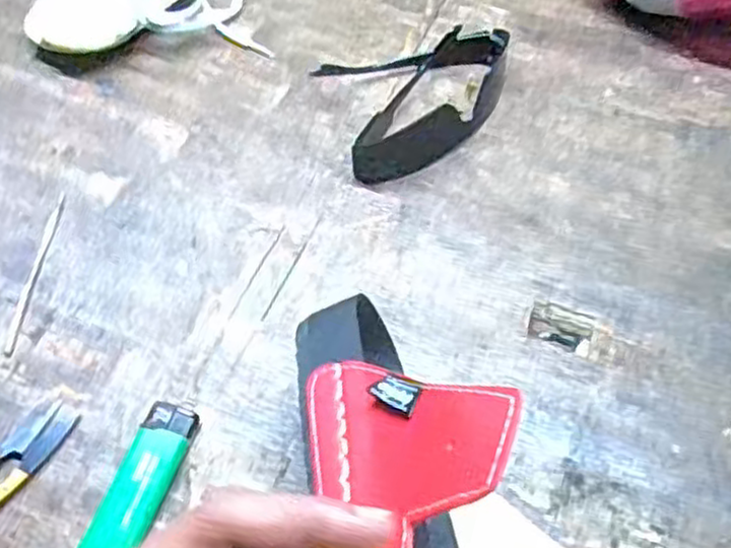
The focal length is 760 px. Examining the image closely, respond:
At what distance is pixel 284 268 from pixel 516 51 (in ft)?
0.756

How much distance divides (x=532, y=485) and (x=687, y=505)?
70 mm

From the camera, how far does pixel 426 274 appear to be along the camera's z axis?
1.359 feet

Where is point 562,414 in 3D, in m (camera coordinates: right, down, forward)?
(0.095, 0.068, 0.367)

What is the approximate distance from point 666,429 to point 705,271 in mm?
100

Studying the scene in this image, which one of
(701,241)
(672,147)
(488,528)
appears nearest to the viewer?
(488,528)

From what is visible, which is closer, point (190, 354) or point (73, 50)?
point (190, 354)

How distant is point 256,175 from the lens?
0.453m

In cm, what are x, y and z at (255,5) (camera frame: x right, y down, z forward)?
(-7.9, -19.1, 54.2)

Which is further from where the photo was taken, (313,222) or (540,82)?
(540,82)

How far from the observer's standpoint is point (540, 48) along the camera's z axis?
1.699 feet

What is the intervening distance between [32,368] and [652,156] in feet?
1.218

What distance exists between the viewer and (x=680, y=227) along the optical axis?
43.2cm

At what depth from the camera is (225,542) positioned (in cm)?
21.3

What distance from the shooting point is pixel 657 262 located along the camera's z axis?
1.376 feet

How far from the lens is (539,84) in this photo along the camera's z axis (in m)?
0.500

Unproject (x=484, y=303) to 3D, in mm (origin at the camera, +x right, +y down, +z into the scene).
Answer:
(63, 16, 403)

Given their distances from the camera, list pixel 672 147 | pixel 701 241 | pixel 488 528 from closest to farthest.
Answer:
1. pixel 488 528
2. pixel 701 241
3. pixel 672 147

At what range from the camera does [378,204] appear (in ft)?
1.445

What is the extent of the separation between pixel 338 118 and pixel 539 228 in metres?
0.146

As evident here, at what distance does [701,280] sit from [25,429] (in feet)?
1.159

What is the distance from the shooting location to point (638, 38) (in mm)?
526

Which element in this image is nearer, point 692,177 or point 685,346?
point 685,346
